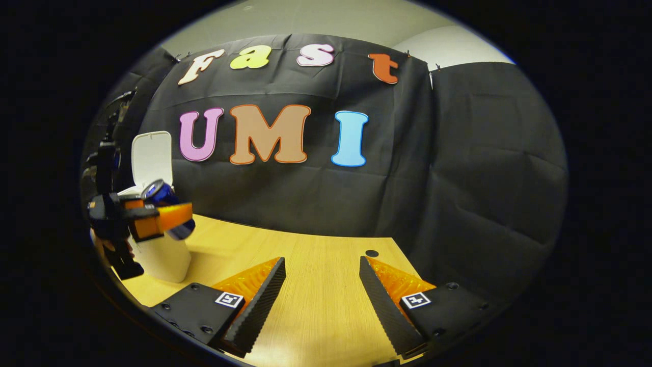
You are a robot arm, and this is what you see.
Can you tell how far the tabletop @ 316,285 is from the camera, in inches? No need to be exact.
15 in
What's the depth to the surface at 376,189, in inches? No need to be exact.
27 in
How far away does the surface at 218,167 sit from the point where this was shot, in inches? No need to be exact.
24 in
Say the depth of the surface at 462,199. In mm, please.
551 mm
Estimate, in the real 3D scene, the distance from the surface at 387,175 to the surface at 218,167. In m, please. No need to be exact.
0.72 m
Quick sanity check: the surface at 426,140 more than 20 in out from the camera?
yes
